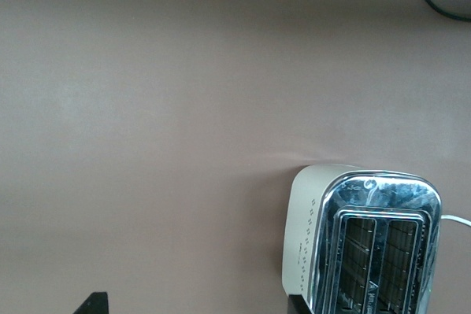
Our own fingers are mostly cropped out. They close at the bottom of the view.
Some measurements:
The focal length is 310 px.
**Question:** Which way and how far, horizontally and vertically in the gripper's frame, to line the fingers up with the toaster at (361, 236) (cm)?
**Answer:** right: 19.1 centimetres, down: 2.5 centimetres

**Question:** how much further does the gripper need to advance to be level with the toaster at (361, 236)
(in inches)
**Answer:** approx. 8.6 inches

